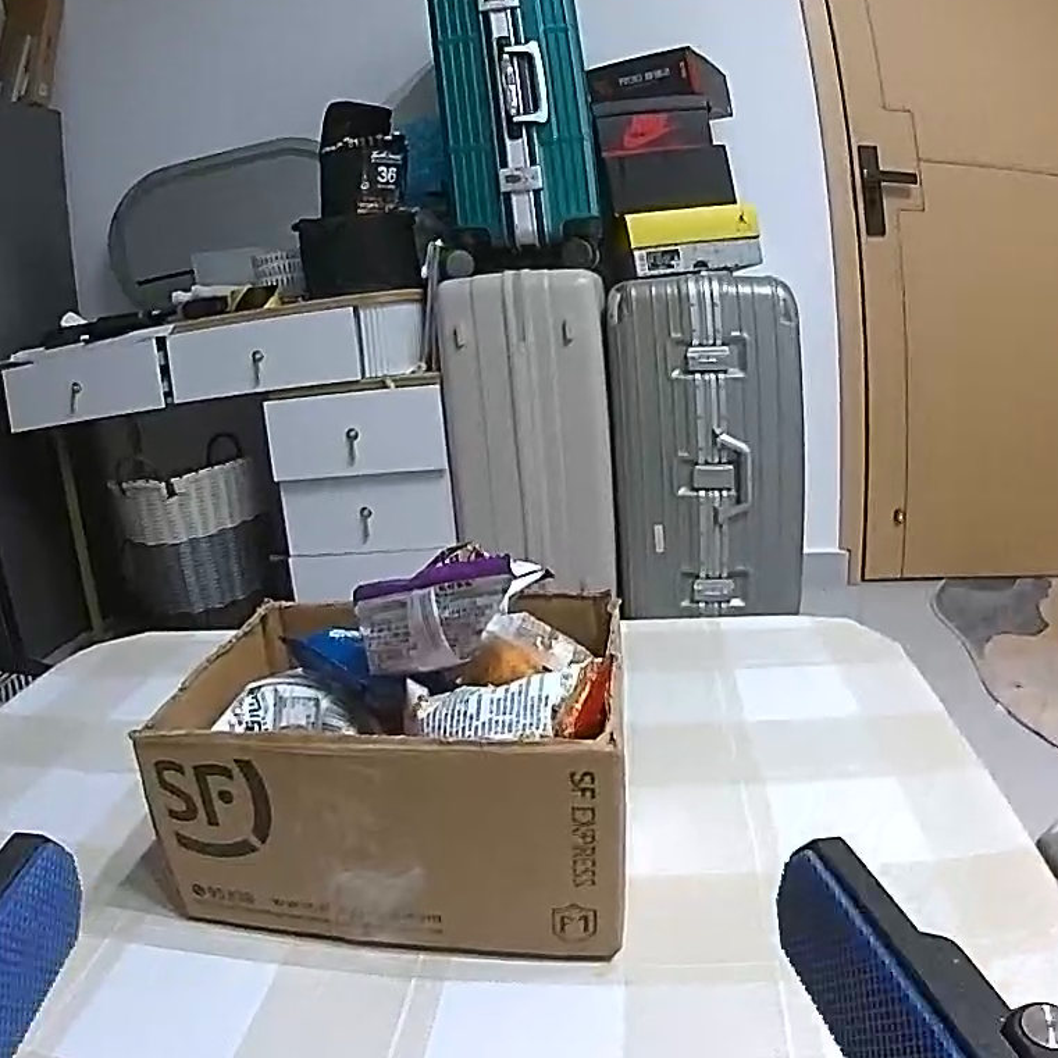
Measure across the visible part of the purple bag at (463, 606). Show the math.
Actual span ~ 8.3 cm
Opposite edges: (364, 640), (531, 584)
Apparent span = sqrt((531 - 364)**2 + (640 - 584)**2) = 176 px
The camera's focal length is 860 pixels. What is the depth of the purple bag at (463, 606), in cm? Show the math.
Distance from the camera = focal length * actual span / apparent span = 860 * 8.3 / 176 = 40.6 cm
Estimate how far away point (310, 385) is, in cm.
179.5
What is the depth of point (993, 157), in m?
1.751
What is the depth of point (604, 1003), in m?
0.326
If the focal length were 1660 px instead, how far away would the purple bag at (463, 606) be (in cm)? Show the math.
Distance from the camera = focal length * actual span / apparent span = 1660 * 8.3 / 176 = 78.3 cm
